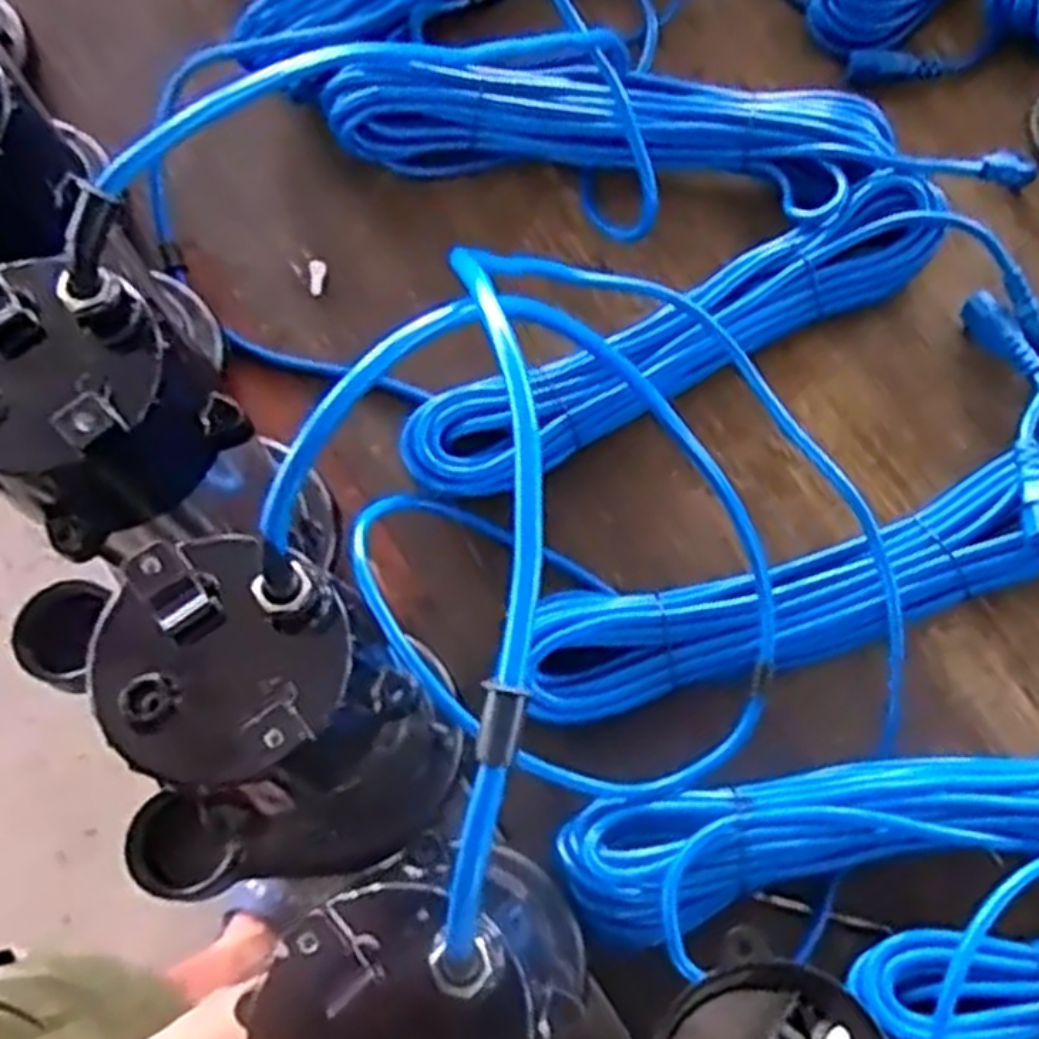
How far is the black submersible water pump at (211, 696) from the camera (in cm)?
42.7
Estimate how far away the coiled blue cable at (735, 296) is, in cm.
61.2
